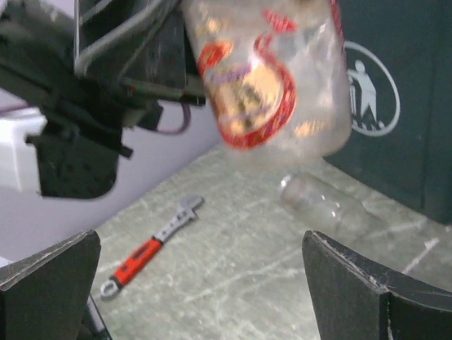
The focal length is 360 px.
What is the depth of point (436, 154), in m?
0.41
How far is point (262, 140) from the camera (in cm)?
13.4
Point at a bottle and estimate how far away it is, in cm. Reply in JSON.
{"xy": [266, 82], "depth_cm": 13.1}
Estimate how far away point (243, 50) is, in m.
0.13
